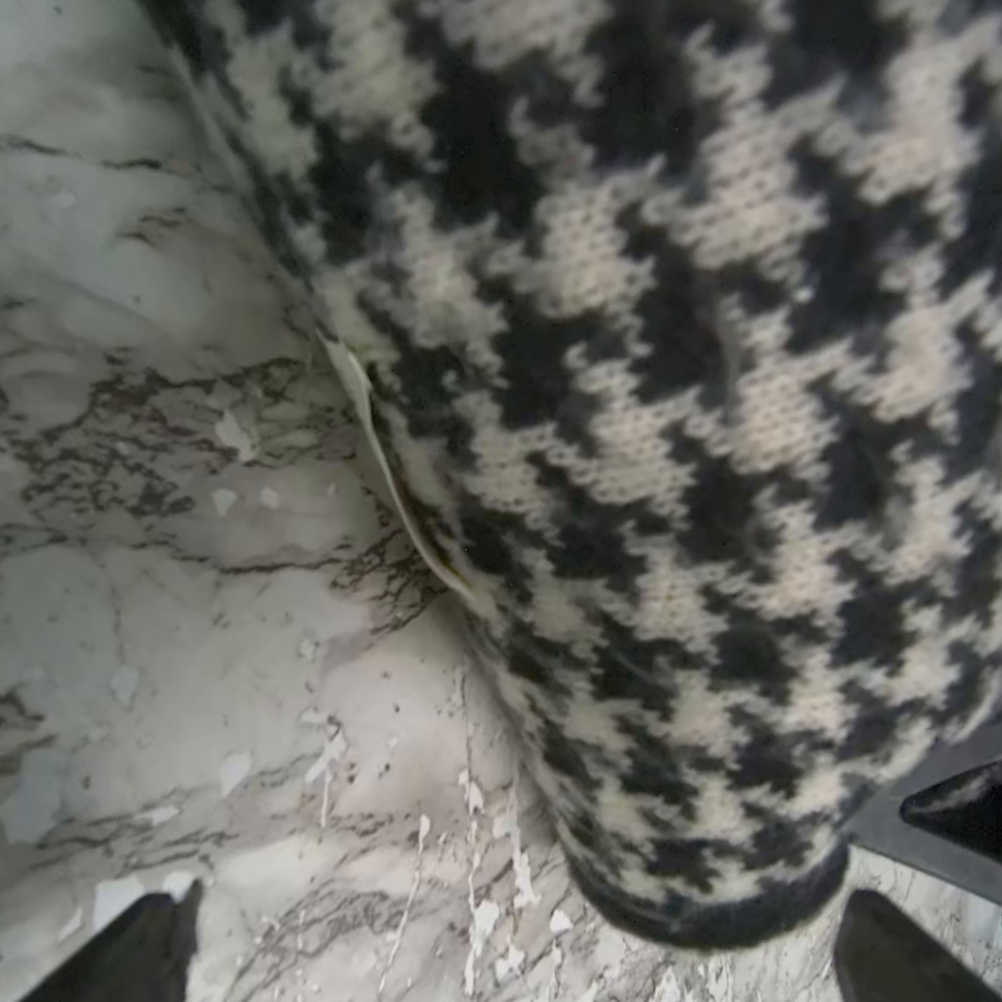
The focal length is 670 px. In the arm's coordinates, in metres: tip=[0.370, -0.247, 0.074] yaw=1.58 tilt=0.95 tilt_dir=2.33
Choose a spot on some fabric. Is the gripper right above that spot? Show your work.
Fabric: at (651, 190)
Where the gripper would land: (303, 833)
Gap right in the image ≈ -0.021 m (as if seen from straight overhead; perspective puts the point's pixel right of the landing spot)
Gap up in the image ≈ 0.075 m
Image right, in the arm's axes = (cos(yaw), sin(yaw)) = (cos(1.58), sin(1.58)) = (-0.009, 1.000)
Image up, in the arm's axes = (-sin(yaw), cos(yaw)) = (-1.000, -0.009)
Move = gap right × image right + gap up × image up = -0.021 × (-0.009, 1.000) + 0.075 × (-1.000, -0.009) = (-0.075, -0.022) m
Target = tip + move = (0.370, -0.247) + (-0.075, -0.022) = (0.295, -0.269) m
Length of the move = √((-0.075)² + (-0.022)²) = 0.078 m
Lined up (within 0.02 m)? 0.078 ≥ 0.02, so no
